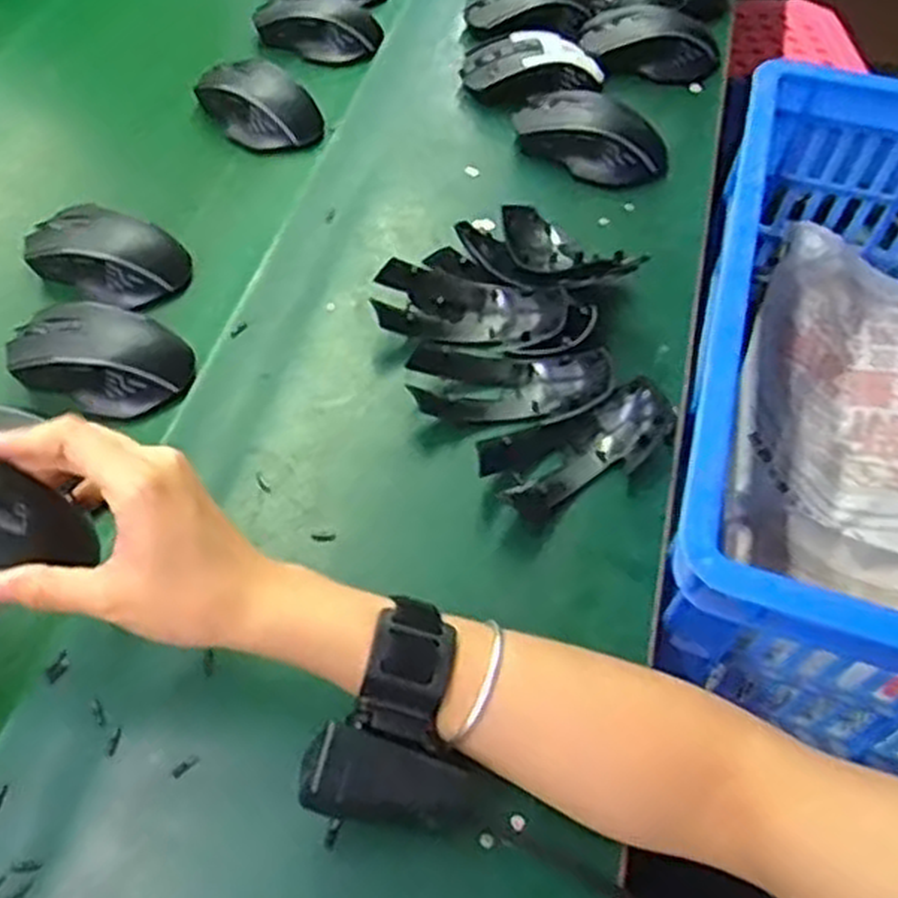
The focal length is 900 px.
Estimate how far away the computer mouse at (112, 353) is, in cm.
57.3
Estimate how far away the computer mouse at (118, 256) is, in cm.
63.5
